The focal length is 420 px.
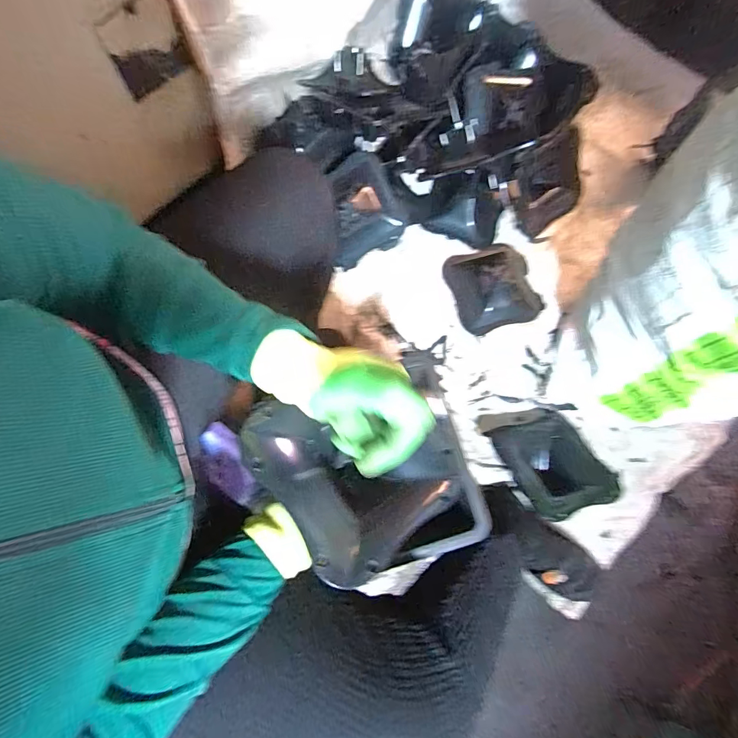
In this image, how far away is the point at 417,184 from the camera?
0.931 m

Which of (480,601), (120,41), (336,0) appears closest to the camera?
(480,601)

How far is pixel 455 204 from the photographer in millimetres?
926

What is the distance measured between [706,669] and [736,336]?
60.0cm

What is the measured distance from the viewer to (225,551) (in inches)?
15.42

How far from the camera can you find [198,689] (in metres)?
0.347

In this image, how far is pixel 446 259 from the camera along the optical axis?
922 millimetres

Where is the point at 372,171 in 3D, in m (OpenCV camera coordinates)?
(0.007, -0.384, 0.814)

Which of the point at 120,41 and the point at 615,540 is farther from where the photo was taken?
the point at 615,540

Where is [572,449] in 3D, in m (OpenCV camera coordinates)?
(0.377, 0.150, 0.777)

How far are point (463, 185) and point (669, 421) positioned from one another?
2.017 feet

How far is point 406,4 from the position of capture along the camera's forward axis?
0.948m

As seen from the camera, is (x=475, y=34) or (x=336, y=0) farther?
(x=475, y=34)

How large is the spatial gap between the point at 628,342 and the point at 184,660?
0.742 meters

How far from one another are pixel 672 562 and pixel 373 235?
0.840 metres

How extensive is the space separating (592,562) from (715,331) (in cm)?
46.7

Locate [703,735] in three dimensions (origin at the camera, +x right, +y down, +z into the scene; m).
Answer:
(0.554, 0.607, 0.693)

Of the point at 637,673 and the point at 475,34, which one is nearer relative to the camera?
the point at 637,673

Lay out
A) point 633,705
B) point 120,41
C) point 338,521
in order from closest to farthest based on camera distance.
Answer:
point 338,521, point 120,41, point 633,705

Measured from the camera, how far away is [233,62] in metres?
0.734

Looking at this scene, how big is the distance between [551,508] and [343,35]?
0.970 metres

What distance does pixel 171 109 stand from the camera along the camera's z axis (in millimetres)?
734

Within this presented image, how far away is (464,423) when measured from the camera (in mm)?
820
